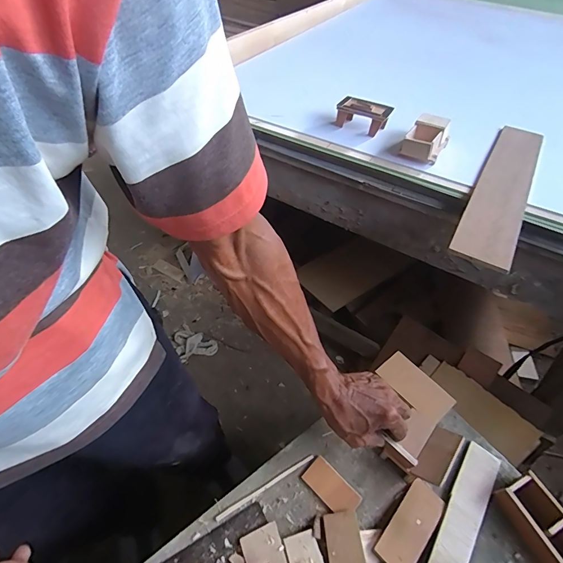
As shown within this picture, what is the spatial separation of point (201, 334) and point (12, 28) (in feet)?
3.89

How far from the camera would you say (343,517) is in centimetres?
47.8

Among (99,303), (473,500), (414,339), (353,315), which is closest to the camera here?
(99,303)

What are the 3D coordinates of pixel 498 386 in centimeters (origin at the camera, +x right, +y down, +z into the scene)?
(54.3, 25.9, 94.4)

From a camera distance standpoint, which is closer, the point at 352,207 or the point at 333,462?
the point at 333,462

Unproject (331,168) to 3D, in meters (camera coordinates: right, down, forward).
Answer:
(0.108, -0.244, 0.767)

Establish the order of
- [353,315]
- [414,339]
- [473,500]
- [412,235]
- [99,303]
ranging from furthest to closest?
[353,315]
[414,339]
[412,235]
[473,500]
[99,303]

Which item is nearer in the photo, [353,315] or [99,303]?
[99,303]

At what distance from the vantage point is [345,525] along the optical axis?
0.47 m

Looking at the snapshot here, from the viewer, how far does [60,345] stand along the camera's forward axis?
1.053 ft

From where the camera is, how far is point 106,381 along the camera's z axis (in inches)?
15.07

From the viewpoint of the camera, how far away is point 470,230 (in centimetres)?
57.4

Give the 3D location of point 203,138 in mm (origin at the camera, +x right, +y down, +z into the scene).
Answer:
(-50, -92, 226)

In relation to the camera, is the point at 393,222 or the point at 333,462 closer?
the point at 333,462

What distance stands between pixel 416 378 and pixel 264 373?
26.57 inches

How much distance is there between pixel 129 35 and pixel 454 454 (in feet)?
1.85

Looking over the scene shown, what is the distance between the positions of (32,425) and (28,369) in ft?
0.20

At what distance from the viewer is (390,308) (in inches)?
53.45

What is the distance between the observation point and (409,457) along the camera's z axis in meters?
0.48

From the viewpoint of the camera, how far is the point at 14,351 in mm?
251

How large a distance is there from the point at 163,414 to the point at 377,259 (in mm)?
849

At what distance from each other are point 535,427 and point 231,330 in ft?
2.93

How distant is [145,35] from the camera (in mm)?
165
